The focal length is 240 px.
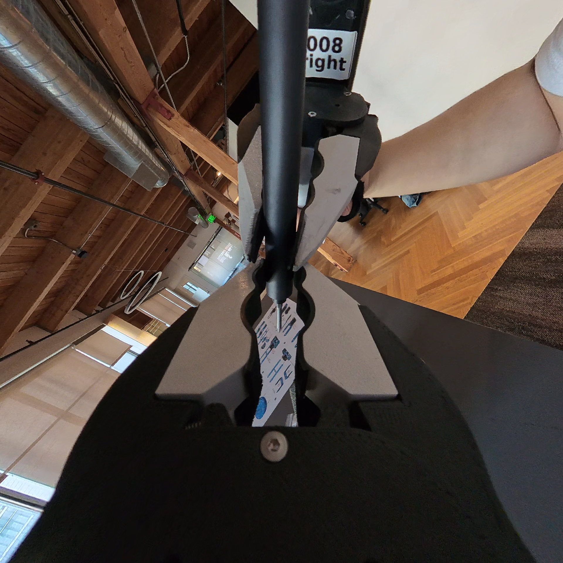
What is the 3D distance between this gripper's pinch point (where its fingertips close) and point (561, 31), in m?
0.29

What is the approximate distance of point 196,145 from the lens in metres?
2.52

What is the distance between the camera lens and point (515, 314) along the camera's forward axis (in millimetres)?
1266

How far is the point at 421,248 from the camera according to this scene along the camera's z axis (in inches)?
86.70

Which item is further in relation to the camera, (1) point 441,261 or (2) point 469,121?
(1) point 441,261

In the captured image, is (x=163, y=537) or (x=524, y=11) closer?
(x=163, y=537)

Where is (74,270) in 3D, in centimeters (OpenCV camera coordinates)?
(-387.2, -21.2, 442.7)

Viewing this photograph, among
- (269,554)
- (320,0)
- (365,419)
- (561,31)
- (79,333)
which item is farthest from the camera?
(79,333)

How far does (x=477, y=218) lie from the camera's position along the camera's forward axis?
1883 millimetres

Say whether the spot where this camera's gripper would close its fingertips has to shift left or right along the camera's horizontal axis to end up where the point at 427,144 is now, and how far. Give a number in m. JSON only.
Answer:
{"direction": "right", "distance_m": 0.148}

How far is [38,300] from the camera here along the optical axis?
342.6cm

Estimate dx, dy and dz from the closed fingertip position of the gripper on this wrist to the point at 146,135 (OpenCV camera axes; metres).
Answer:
(-1.889, -2.023, 3.153)

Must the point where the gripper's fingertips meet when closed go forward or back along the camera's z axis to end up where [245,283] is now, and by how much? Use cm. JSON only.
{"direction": "back", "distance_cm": 4.4}

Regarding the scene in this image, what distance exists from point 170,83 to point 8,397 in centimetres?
488.3

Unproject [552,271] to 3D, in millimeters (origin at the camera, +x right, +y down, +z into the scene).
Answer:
(1429, -50, 1247)

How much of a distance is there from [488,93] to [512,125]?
0.04m

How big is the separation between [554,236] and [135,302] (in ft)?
17.04

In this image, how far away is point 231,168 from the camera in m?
2.64

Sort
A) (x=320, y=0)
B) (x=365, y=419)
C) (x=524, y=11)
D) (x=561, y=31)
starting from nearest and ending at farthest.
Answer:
(x=365, y=419) < (x=320, y=0) < (x=561, y=31) < (x=524, y=11)

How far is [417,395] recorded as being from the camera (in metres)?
0.06

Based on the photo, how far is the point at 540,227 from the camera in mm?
1438

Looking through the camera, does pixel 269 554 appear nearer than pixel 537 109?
Yes

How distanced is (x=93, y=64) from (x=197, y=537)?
9.993ft

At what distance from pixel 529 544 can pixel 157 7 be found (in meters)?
3.65

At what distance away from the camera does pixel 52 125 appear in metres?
2.20

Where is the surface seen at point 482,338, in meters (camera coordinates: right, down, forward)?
(0.195, 0.055, 0.229)

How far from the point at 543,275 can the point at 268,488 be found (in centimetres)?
186.9
